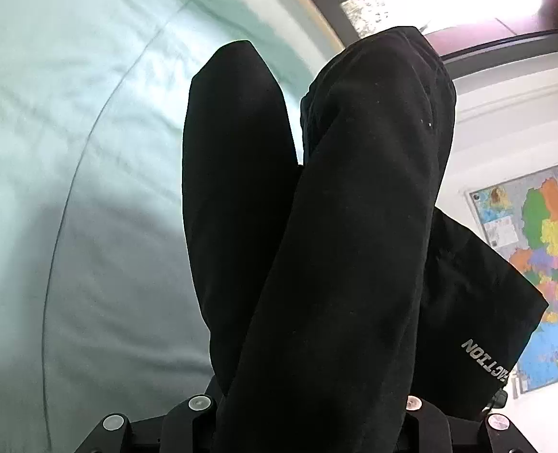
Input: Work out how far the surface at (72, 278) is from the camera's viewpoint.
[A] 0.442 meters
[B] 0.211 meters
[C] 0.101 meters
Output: B
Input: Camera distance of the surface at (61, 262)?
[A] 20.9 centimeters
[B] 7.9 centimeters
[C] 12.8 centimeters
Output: A
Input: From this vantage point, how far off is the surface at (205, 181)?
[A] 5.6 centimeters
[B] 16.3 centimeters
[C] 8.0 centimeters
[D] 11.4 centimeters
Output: C
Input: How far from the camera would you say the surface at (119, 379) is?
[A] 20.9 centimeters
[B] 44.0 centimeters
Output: A
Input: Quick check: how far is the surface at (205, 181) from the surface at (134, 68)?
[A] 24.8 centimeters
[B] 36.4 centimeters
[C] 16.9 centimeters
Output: B
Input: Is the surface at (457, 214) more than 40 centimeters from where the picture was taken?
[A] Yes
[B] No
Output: A
